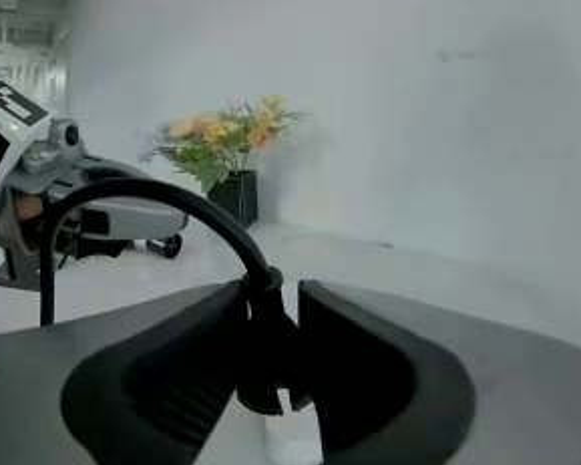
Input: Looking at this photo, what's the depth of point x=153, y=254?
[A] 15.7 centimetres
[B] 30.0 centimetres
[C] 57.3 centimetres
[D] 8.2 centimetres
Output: C
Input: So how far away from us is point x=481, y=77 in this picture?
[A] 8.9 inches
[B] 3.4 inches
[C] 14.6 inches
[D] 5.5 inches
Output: C
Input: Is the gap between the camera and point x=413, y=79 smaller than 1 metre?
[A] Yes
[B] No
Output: A
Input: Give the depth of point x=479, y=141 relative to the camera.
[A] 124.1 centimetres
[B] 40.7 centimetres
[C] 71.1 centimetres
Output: B
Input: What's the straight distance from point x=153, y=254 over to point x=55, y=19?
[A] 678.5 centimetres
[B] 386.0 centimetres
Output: B
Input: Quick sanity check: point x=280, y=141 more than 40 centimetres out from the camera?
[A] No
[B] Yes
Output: B
